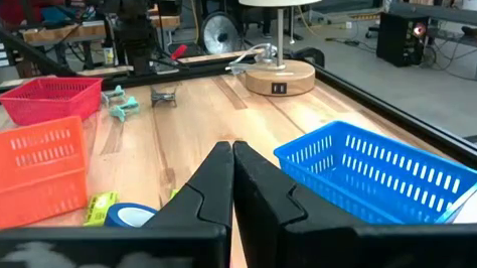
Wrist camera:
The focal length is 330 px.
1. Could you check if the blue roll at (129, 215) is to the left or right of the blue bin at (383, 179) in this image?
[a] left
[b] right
a
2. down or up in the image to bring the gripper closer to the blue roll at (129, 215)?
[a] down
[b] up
a
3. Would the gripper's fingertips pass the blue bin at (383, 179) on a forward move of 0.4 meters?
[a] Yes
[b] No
a
